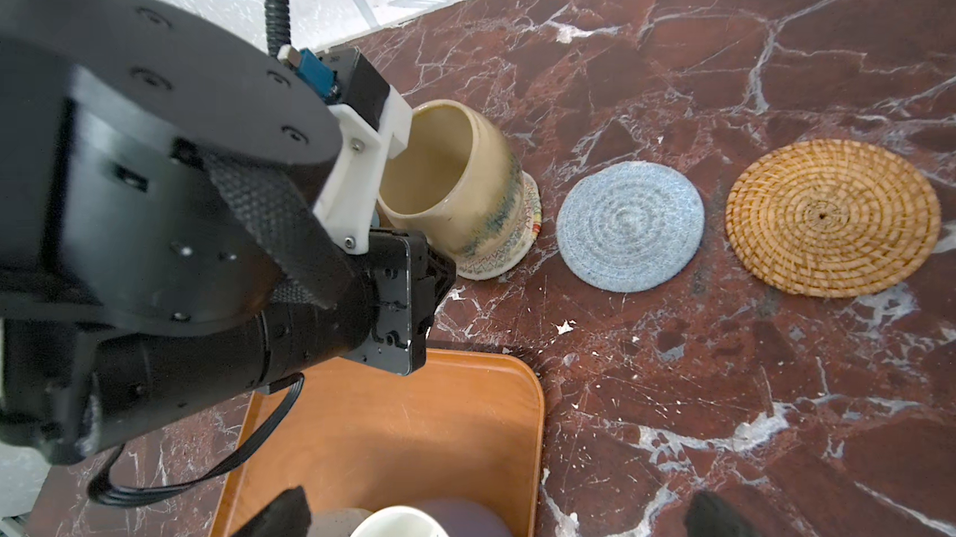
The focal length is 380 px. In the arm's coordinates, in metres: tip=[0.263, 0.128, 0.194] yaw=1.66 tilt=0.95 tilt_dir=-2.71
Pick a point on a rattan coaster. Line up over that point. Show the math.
Rattan coaster: at (831, 212)
Going straight down, the gripper lands at: (608, 481)
Error right in the picture ≈ 0.159 m
Error up in the picture ≈ 0.145 m
Picture right, in the arm's axes = (cos(yaw), sin(yaw)) = (cos(1.66), sin(1.66)) = (-0.089, 0.996)
Picture up, in the arm's axes = (-sin(yaw), cos(yaw)) = (-0.996, -0.089)
Move = error right * picture right + error up * picture up = 0.159 * (-0.089, 0.996) + 0.145 * (-0.996, -0.089) = (-0.159, 0.145) m
Goal = tip + move = (0.263, 0.128) + (-0.159, 0.145) = (0.104, 0.273) m
Length of the move = sqrt((-0.159)^2 + 0.145^2) = 0.215 m
Lined up to begin with (within 0.02 m)? 0.215 >= 0.02, so no
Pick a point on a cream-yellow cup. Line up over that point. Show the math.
Cream-yellow cup: at (458, 191)
Going straight down, the gripper lands at: (608, 481)
Error right in the picture ≈ -0.053 m
Error up in the picture ≈ 0.154 m
Picture right, in the arm's axes = (cos(yaw), sin(yaw)) = (cos(1.66), sin(1.66)) = (-0.089, 0.996)
Picture up, in the arm's axes = (-sin(yaw), cos(yaw)) = (-0.996, -0.089)
Move = error right * picture right + error up * picture up = -0.053 * (-0.089, 0.996) + 0.154 * (-0.996, -0.089) = (-0.149, -0.066) m
Goal = tip + move = (0.263, 0.128) + (-0.149, -0.066) = (0.114, 0.062) m
Length of the move = sqrt((-0.149)^2 + (-0.066)^2) = 0.163 m
Lined up to begin with (within 0.02 m)? 0.163 >= 0.02, so no
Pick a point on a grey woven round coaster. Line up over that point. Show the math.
Grey woven round coaster: at (632, 217)
Going straight down, the gripper lands at: (608, 481)
Error right in the picture ≈ 0.041 m
Error up in the picture ≈ 0.172 m
Picture right, in the arm's axes = (cos(yaw), sin(yaw)) = (cos(1.66), sin(1.66)) = (-0.089, 0.996)
Picture up, in the arm's axes = (-sin(yaw), cos(yaw)) = (-0.996, -0.089)
Move = error right * picture right + error up * picture up = 0.041 * (-0.089, 0.996) + 0.172 * (-0.996, -0.089) = (-0.175, 0.026) m
Goal = tip + move = (0.263, 0.128) + (-0.175, 0.026) = (0.088, 0.154) m
Length of the move = sqrt((-0.175)^2 + 0.026^2) = 0.177 m
Lined up to begin with (within 0.02 m)? 0.177 >= 0.02, so no
